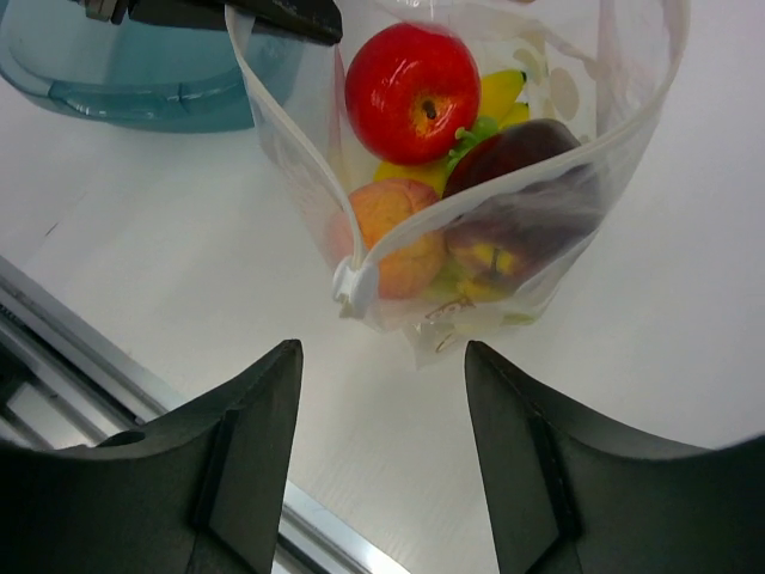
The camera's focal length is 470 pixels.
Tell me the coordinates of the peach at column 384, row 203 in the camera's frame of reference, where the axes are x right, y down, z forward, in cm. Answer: (-0.2, -4.4, 23.4)
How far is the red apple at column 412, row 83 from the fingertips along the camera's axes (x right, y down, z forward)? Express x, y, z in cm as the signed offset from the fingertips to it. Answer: (1.5, -13.0, 9.7)
